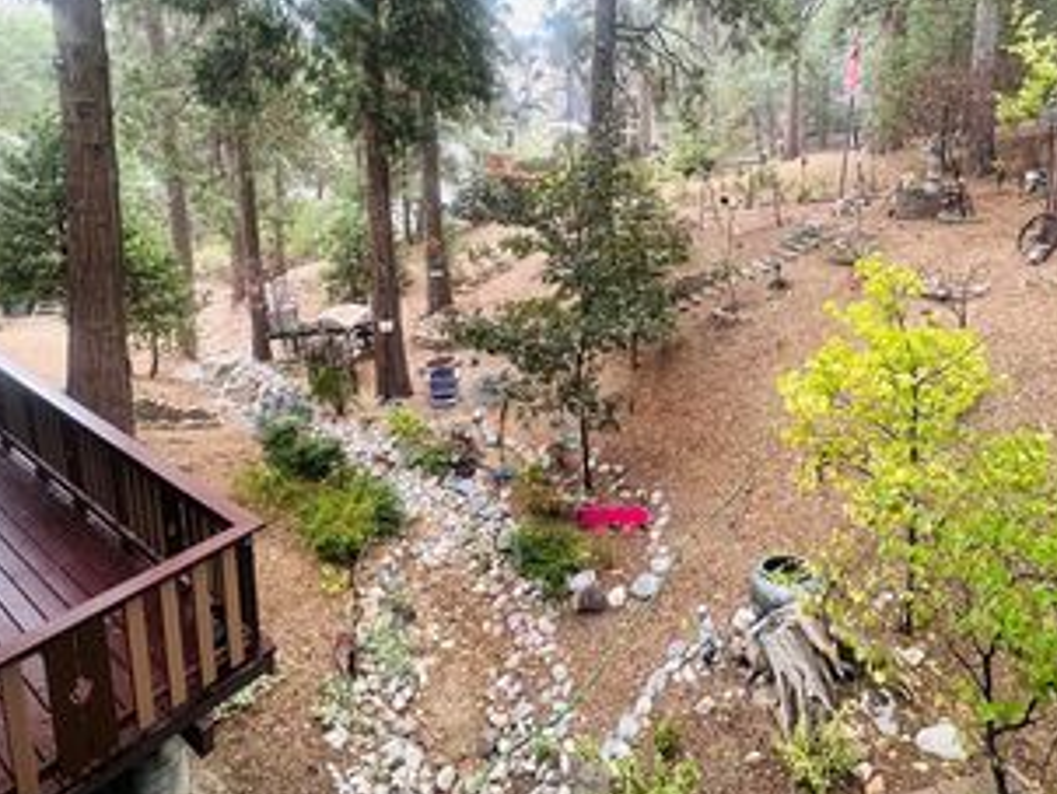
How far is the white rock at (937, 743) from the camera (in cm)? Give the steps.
Endpoints: (914, 741), (964, 741)
Real size ≈ 28.5 cm
Size in the image = 964 - 914 = 50 px
Focal length ≈ 840 px
Distance from the camera = focal length × real size / size in the image = 840 × 28.5 / 50 = 478.8 cm
